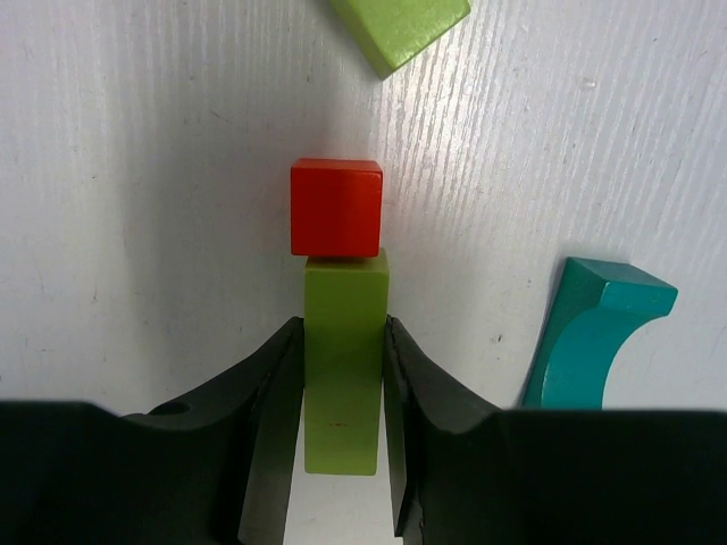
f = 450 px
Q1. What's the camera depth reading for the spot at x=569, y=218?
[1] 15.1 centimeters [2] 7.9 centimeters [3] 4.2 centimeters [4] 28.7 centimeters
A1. 1

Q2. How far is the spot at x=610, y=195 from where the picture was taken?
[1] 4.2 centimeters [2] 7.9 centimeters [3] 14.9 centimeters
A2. 3

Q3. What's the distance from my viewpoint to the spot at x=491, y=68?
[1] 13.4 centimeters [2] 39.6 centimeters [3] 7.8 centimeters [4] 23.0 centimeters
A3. 1

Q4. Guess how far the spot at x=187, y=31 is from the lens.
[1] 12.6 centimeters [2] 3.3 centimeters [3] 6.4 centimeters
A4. 1

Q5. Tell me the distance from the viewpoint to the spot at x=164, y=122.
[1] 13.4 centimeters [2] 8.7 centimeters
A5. 1

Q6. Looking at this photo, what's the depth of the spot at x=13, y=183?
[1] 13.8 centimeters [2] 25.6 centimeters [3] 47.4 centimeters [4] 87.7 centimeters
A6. 1

